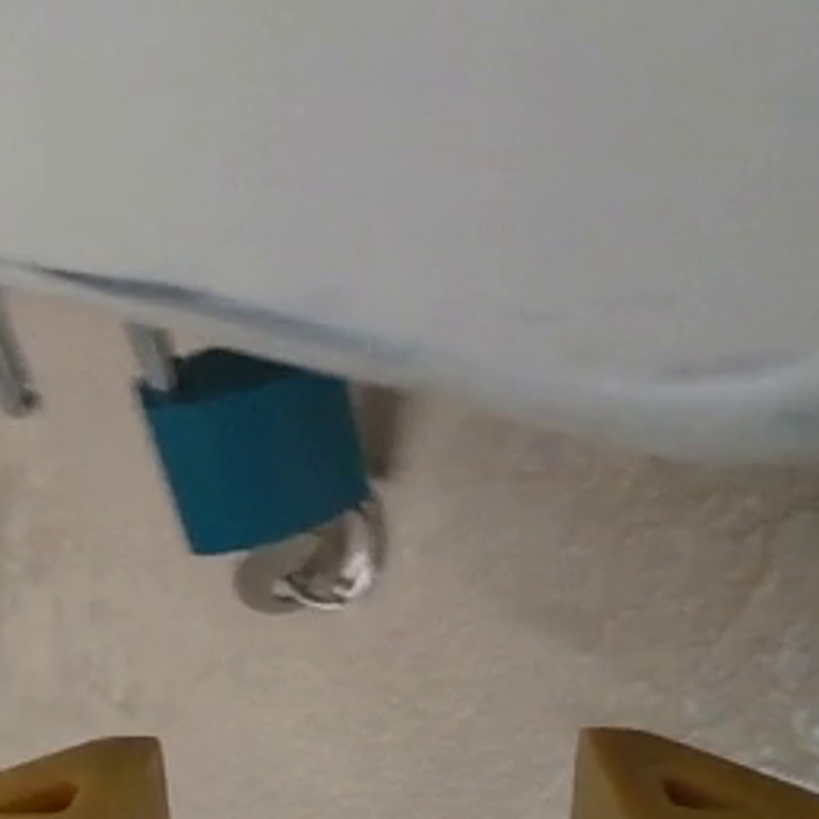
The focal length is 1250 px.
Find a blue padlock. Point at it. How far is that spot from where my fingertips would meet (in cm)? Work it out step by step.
Where the fingertips would meet: pixel (373, 792), depth ≈ 9.4 cm
Blue padlock: pixel (255, 436), depth ≈ 14.8 cm
Ahead = object depth - fingertip depth = 14.8 - 9.4 = 5.4 cm
Right of the fingertips ≈ -1.4 cm
Down from the fingertips ≈ -2.3 cm
Straight-line distance = √(ahead² + right² + down²) = √(5.4² + (-1.4)² + (-2.3)²) = 6.0 cm
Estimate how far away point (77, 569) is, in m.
0.219
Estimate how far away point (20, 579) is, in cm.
23.5
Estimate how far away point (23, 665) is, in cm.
23.2
